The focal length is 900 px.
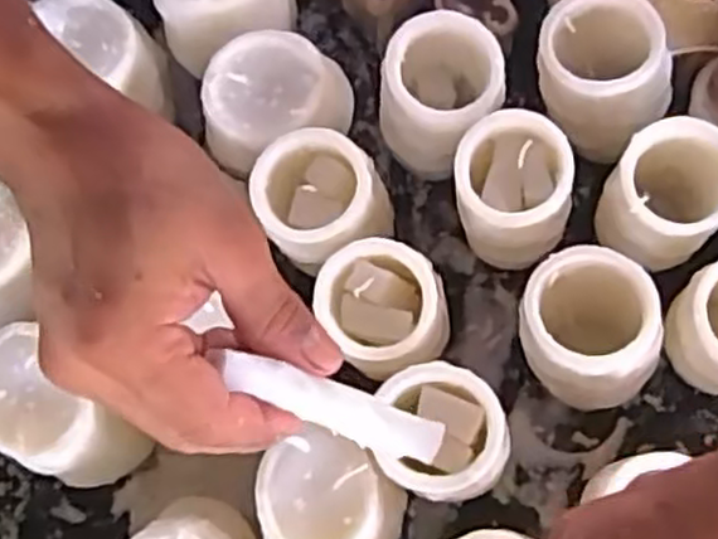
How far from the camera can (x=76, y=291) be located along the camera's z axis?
0.977ft

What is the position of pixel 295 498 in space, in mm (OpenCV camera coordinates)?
(-28, 103, 417)

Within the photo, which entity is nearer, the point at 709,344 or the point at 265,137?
the point at 709,344

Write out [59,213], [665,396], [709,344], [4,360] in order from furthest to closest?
[665,396] > [4,360] > [709,344] > [59,213]

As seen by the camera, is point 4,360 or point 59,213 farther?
point 4,360

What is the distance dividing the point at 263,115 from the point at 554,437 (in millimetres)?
240

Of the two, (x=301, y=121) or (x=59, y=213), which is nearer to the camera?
(x=59, y=213)

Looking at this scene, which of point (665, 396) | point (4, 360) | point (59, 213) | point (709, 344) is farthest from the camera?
point (665, 396)

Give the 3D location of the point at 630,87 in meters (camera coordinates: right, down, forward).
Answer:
(0.137, -0.092, 0.442)

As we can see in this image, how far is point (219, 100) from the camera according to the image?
467 millimetres

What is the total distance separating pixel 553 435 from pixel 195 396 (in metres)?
0.267

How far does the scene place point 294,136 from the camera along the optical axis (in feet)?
1.489

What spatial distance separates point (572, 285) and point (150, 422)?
0.770 feet

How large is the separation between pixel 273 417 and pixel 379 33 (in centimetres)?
30.8

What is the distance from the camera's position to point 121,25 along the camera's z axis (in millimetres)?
484

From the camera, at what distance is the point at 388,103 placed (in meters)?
0.474

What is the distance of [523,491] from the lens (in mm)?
501

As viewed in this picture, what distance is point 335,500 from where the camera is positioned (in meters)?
0.414

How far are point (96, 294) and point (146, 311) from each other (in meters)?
0.016

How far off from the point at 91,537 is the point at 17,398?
12.6 centimetres

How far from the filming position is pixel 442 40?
50.3 centimetres

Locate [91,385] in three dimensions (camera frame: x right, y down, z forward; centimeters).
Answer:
(-8.7, 3.8, 30.7)

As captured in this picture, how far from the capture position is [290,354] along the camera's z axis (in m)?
0.333
